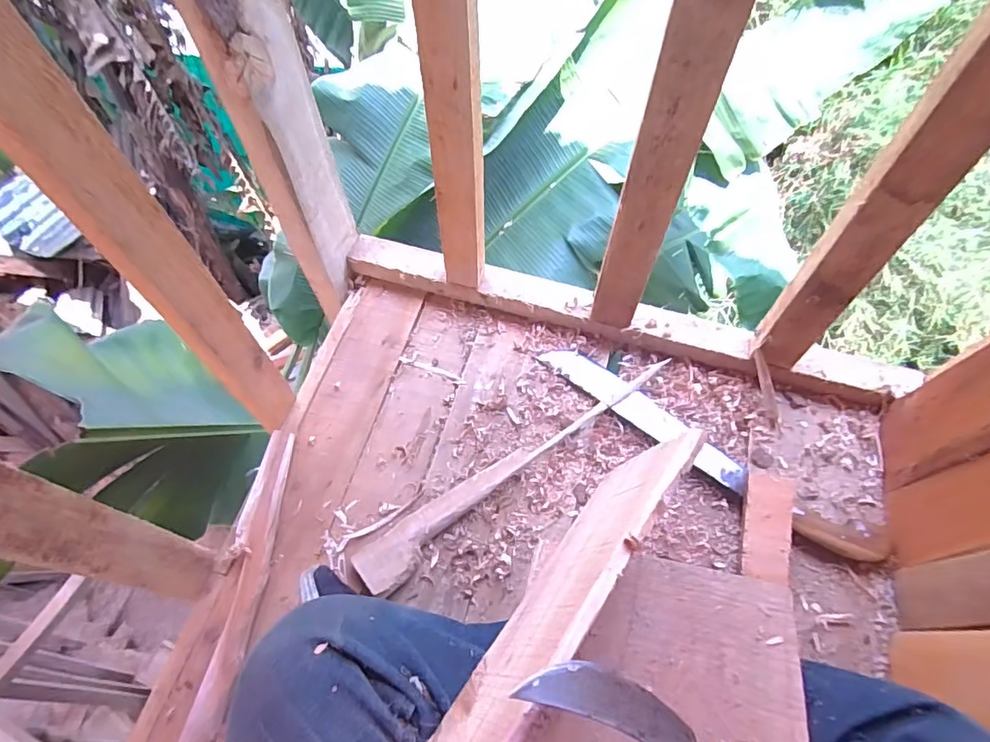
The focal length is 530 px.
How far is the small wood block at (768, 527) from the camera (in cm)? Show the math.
Edge pixels: (769, 472), (763, 580)
True size ≈ 11.6 cm
Size in the image = √((769 - 763)² + (580 - 472)²) = 108 px
Distance = focal length × true size / size in the image = 530 × 11.6 / 108 = 56.9 cm
